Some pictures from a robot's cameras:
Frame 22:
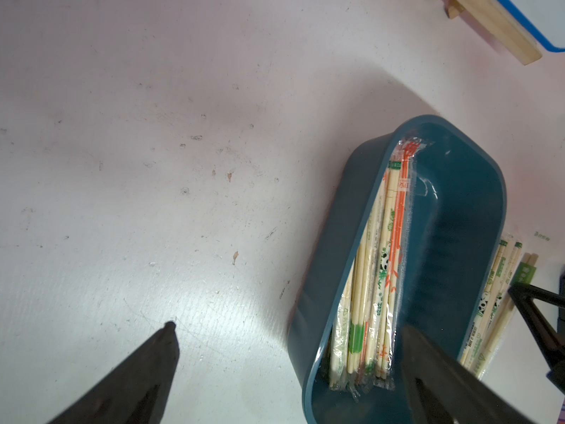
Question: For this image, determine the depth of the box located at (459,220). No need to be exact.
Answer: 0.26 meters

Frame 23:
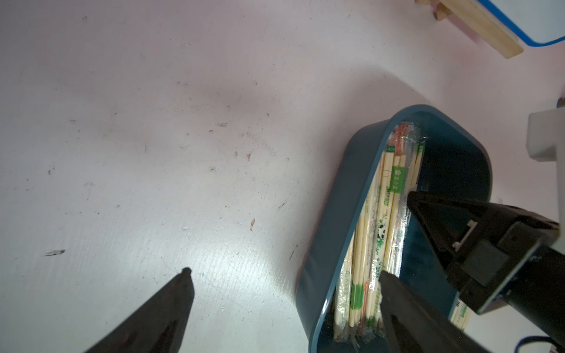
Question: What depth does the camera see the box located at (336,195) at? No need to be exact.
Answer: 0.20 meters

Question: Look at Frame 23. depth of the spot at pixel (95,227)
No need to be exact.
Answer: 0.15 meters

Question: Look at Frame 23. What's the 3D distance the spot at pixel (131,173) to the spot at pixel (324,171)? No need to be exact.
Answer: 0.18 meters

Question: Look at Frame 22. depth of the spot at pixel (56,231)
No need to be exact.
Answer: 0.15 meters

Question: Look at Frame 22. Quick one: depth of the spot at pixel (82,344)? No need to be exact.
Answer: 0.17 meters

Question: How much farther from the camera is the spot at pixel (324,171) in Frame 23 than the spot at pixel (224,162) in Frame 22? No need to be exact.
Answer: 0.03 meters

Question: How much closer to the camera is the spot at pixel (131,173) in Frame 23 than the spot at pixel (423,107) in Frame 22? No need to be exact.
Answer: 0.09 meters

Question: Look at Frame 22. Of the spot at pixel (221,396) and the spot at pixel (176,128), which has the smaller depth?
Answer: the spot at pixel (176,128)

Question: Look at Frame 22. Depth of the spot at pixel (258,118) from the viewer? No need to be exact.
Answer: 0.19 meters

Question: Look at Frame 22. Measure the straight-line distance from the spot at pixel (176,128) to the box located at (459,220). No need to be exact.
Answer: 0.29 meters

